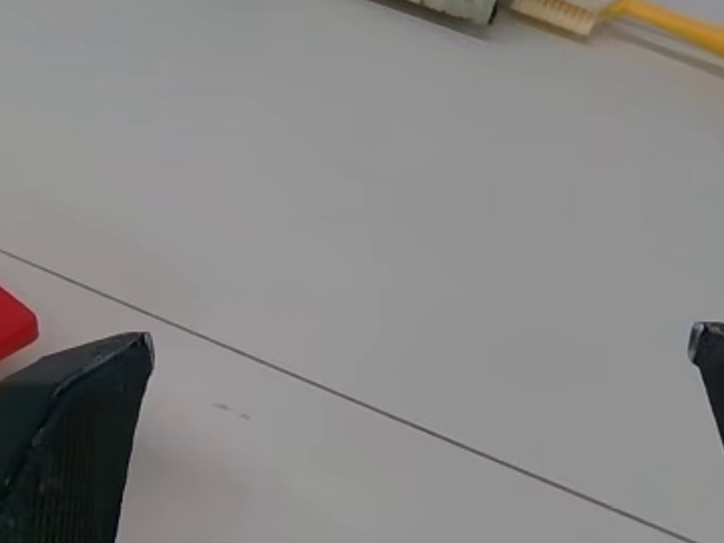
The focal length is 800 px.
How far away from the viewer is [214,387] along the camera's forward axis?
0.878 ft

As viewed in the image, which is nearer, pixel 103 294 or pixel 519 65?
pixel 103 294

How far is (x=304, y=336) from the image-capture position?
0.959 ft

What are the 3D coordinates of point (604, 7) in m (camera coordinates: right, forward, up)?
(0.166, 0.548, 0.181)

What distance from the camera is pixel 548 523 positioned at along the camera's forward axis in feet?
0.838

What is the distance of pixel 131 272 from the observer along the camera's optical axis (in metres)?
0.297

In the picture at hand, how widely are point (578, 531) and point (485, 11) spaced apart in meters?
0.359

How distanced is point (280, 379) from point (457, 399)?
0.211 feet

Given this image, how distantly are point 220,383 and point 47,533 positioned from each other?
201 mm

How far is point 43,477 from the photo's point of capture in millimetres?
69

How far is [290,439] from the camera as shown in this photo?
0.259 m

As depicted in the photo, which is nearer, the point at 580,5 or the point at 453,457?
the point at 453,457

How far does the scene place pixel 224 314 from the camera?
29.1 cm

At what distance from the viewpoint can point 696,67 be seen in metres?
0.556

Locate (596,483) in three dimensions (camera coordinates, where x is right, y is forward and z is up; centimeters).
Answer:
(8.0, 27.1, -7.2)

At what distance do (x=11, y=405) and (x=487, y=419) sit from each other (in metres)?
0.227

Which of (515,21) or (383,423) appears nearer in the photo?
(383,423)

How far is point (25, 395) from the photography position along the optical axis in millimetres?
75

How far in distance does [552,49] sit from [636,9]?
82 mm

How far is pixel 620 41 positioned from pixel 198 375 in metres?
0.424

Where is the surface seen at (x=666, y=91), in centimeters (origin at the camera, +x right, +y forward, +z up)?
(19.6, 51.5, 11.6)
